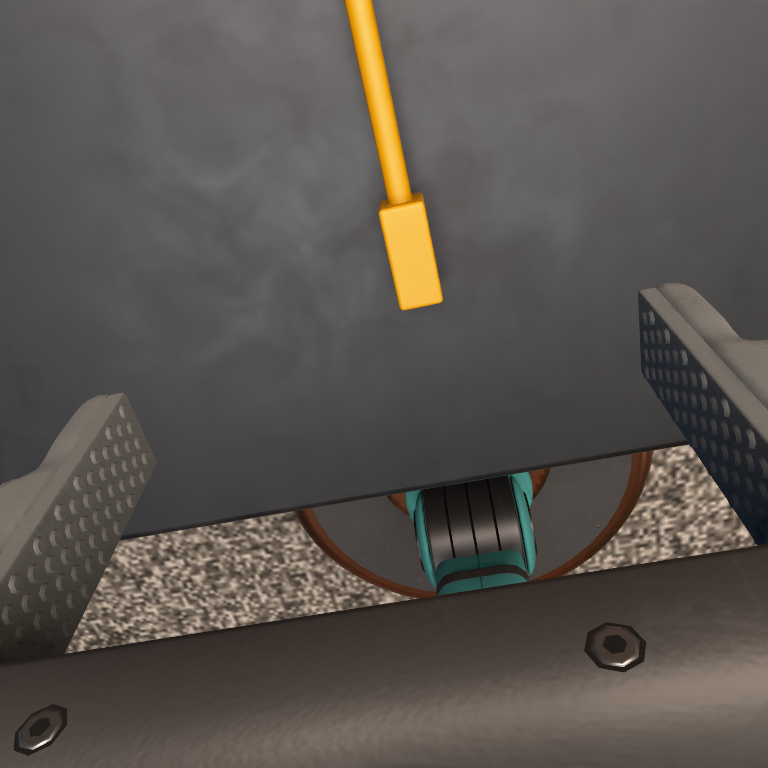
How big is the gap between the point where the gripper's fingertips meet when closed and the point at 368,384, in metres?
0.392

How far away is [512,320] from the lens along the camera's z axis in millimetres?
517

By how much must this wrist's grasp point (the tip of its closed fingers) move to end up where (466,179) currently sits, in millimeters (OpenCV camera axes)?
(56, -136, 314)

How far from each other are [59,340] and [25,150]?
13.9 centimetres

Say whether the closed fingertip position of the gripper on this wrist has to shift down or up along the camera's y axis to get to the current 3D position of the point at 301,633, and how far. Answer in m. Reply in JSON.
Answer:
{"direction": "down", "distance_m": 0.024}

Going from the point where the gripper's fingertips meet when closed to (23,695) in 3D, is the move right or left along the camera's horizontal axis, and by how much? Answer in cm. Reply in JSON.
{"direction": "left", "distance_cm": 3.3}

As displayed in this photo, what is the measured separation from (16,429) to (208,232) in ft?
0.791

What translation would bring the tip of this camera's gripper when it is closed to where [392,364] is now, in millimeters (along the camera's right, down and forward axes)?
(7, -14, 383)

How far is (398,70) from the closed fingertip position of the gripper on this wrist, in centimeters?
34.2

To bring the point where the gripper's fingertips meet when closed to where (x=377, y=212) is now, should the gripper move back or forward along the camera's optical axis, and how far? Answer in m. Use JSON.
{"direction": "forward", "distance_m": 0.325}

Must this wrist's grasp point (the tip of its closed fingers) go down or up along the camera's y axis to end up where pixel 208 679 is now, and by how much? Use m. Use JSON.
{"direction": "down", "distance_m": 0.027}

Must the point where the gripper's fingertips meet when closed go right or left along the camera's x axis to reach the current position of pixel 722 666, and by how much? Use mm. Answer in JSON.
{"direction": "right", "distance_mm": 26}

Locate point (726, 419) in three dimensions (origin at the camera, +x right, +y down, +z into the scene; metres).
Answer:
(0.052, 0.005, 0.107)

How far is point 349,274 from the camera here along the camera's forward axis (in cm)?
50.0

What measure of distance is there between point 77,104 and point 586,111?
1.067ft

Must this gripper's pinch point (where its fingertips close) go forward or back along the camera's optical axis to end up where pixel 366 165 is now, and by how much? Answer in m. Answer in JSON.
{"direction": "forward", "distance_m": 0.310}

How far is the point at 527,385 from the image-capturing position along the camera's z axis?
0.544 metres

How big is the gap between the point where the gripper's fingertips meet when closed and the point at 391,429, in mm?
414

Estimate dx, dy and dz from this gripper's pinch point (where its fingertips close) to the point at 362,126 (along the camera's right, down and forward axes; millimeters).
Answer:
(-13, -166, 298)

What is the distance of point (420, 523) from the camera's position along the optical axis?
0.848 metres
